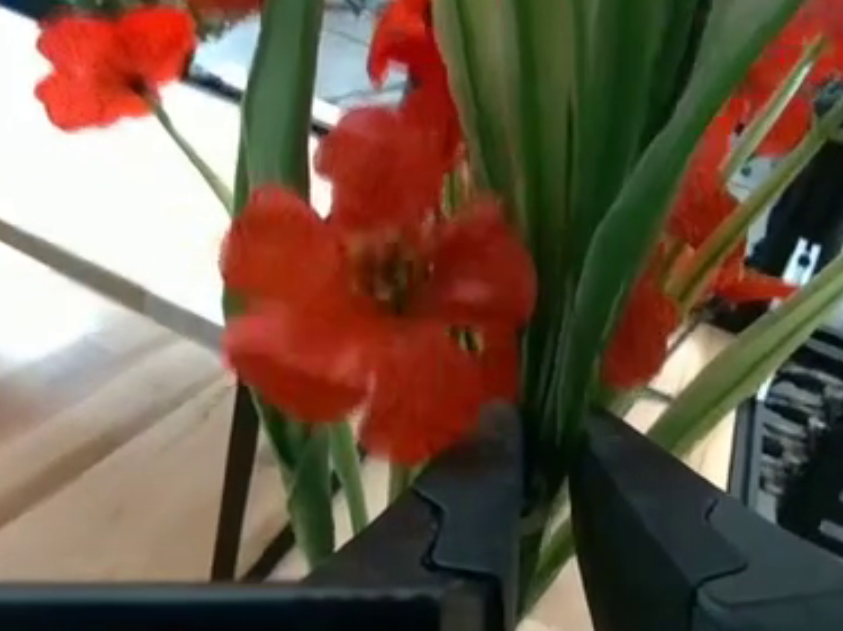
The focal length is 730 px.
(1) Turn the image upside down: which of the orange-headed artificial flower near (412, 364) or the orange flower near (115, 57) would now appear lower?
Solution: The orange flower.
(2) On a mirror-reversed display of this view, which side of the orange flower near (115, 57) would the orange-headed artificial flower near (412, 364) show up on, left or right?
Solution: Left.
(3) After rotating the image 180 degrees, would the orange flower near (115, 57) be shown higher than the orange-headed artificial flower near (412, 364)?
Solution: No.
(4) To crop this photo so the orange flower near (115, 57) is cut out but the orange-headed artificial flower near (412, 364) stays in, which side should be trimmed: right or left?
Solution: Left.
